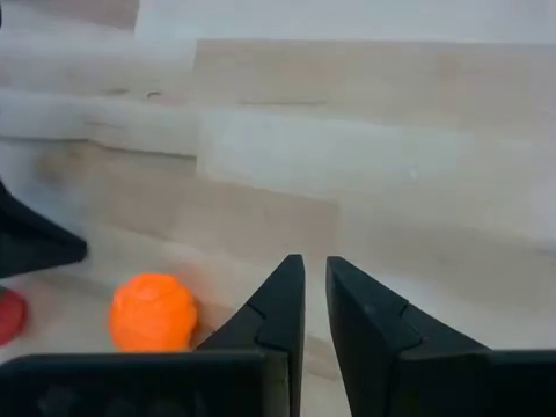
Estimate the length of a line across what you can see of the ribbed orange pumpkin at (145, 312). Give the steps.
Real size ≈ 4.9 cm
Edge pixels: (109, 312), (196, 312)
Apparent size = 196 - 109 = 87 px
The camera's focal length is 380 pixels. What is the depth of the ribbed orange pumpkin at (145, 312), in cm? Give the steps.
Distance from the camera = focal length × real size / apparent size = 380 × 4.9 / 87 = 21.4 cm
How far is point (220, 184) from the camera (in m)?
0.23
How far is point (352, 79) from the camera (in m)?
0.20
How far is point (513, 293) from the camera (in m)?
0.17
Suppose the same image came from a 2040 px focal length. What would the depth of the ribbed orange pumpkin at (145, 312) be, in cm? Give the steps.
Distance from the camera = focal length × real size / apparent size = 2040 × 4.9 / 87 = 114.9 cm
